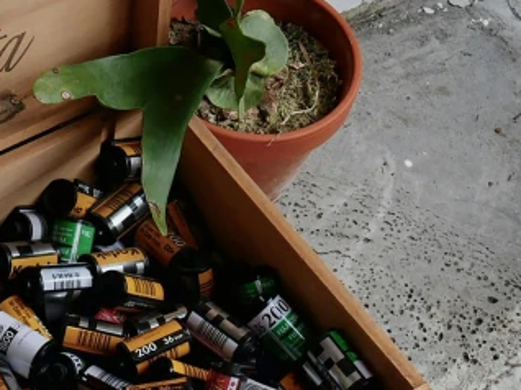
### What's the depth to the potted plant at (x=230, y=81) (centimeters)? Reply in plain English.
Looking through the camera, the potted plant at (x=230, y=81) is about 115.0 cm away.

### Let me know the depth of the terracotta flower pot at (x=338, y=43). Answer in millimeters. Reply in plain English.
The terracotta flower pot at (x=338, y=43) appears at a camera distance of 1240 mm.

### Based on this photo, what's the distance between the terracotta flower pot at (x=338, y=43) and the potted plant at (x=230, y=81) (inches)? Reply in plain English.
Measured in 3D, the distance from the terracotta flower pot at (x=338, y=43) to the potted plant at (x=230, y=81) is 4.8 in.

